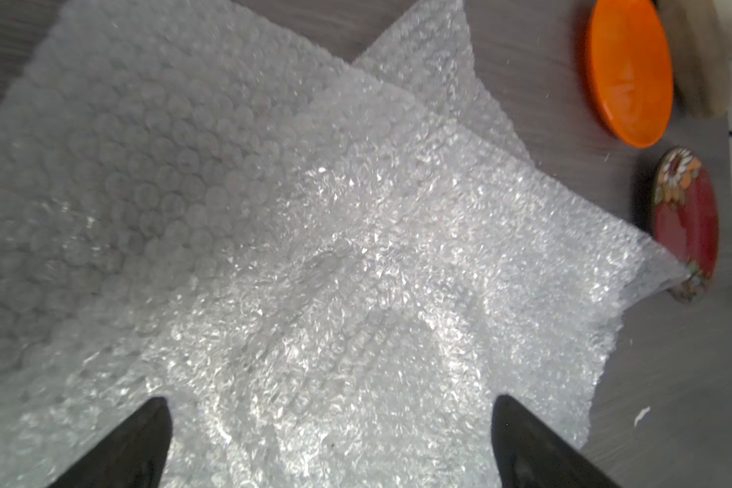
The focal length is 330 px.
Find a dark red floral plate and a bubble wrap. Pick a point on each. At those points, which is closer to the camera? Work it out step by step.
Dark red floral plate: at (684, 214), depth: about 36.1 cm
Bubble wrap: at (241, 231), depth: about 16.4 cm
Comparison: 16.4 < 36.1
Closer to the camera: bubble wrap
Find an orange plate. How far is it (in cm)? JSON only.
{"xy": [628, 52], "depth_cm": 32.8}
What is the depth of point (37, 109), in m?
0.134
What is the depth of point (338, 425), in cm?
17.7
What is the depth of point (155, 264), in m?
0.151
